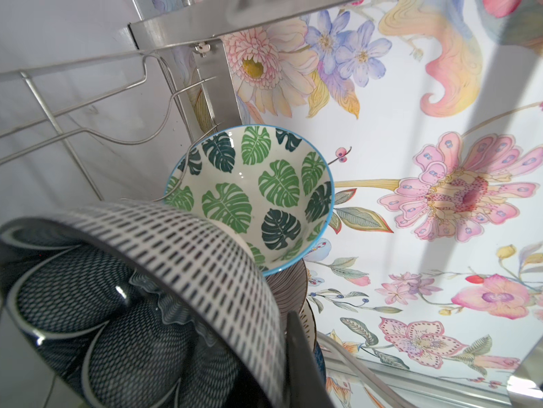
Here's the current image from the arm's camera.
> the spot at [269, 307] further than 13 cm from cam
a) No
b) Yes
a)
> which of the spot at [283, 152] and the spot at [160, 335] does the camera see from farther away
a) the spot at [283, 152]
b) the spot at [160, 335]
a)
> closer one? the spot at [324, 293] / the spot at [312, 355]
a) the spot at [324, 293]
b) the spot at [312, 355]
b)
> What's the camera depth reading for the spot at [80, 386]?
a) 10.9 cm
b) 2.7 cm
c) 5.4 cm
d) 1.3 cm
a)
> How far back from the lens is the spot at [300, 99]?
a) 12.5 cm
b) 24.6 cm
b)
